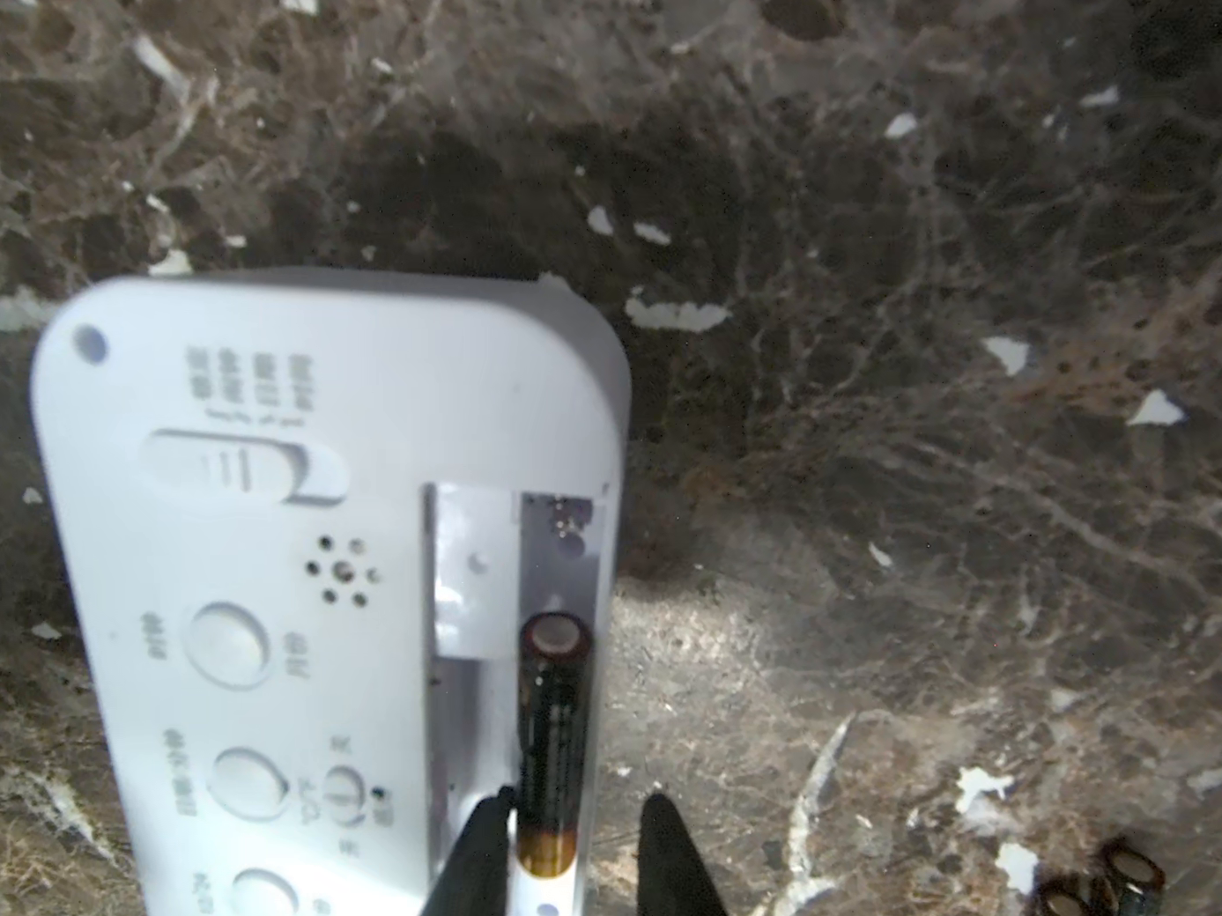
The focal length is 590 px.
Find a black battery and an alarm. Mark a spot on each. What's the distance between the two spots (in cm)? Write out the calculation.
Black battery: at (553, 722), depth ≈ 8.1 cm
Alarm: at (280, 574), depth ≈ 7.7 cm
Gap across the image ≈ 4.0 cm
Depth gap = 8.1 - 7.7 = 0.4 cm
Total distance = sqrt(gap across the image^2 + depth gap^2) = sqrt(4.0^2 + 0.4^2) = 4.0 cm
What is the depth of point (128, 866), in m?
0.167
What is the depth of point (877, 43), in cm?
9.2
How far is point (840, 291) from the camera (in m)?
0.104
